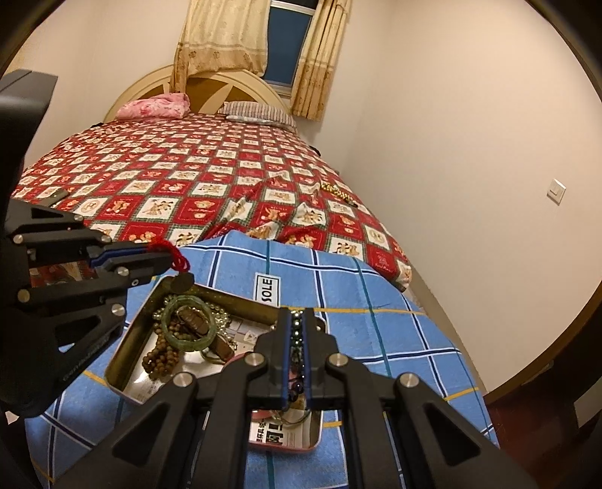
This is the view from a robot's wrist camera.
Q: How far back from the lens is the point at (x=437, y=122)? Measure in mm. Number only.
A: 1103
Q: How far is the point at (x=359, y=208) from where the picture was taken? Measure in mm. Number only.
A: 699
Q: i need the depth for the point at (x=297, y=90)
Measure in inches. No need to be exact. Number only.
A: 67
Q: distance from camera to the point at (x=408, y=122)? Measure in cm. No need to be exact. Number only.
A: 136
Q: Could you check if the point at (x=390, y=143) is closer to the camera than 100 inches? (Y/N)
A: Y
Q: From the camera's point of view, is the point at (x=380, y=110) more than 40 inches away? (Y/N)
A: Y
